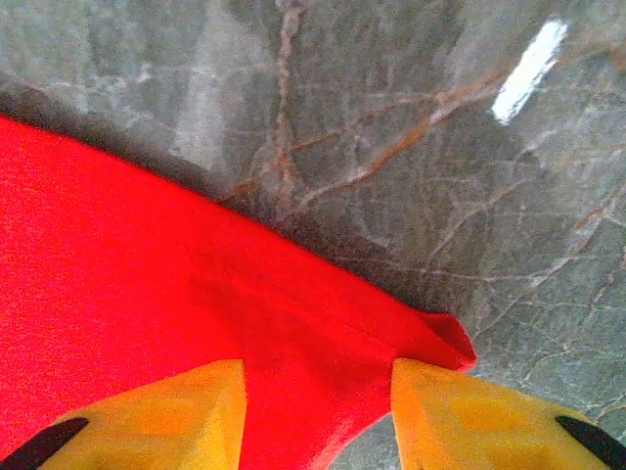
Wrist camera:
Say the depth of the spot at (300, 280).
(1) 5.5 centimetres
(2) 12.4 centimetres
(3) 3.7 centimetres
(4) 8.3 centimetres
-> (4)
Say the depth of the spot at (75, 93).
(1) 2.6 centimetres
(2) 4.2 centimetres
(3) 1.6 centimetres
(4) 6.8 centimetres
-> (4)
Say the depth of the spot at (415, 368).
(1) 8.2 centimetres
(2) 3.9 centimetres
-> (1)
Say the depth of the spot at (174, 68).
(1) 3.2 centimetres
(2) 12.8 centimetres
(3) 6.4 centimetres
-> (3)
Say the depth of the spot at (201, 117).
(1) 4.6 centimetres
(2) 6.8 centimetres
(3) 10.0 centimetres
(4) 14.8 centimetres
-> (2)
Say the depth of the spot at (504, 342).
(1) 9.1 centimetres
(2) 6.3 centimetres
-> (1)
